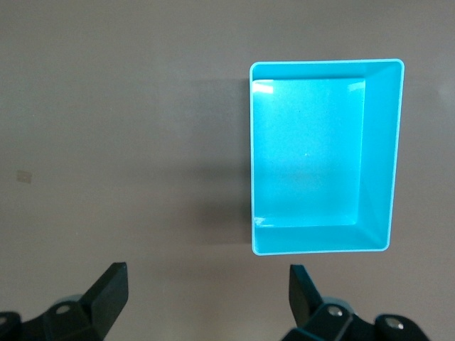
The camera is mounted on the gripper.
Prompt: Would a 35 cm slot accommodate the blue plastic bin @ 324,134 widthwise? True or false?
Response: true

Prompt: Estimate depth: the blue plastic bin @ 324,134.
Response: 54.0 cm

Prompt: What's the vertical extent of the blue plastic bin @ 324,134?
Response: 9.4 cm

